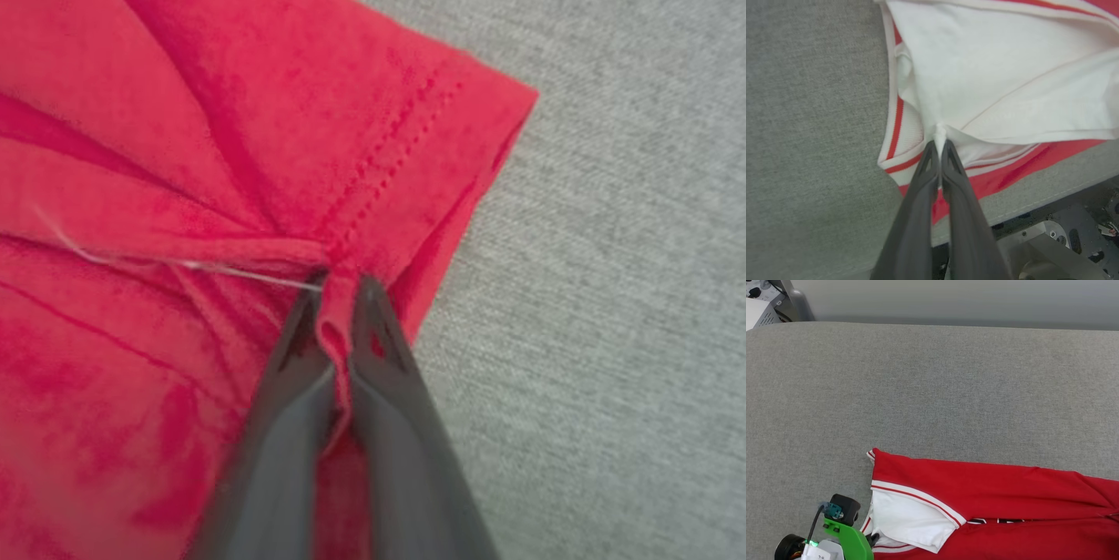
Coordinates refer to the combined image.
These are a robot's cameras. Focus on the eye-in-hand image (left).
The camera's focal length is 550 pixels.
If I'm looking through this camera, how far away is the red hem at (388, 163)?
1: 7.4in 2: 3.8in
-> 2
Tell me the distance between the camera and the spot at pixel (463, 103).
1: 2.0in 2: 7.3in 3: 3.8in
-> 3
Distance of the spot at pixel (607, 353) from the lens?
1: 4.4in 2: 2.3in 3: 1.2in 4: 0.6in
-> 1
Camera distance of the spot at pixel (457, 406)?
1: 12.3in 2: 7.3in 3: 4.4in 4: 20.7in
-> 3
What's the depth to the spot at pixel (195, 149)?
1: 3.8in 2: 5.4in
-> 1
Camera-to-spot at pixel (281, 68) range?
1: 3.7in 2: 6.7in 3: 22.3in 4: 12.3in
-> 1
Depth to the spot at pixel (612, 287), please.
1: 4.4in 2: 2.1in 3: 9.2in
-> 1
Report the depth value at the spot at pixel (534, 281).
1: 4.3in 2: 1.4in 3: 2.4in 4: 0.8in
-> 1
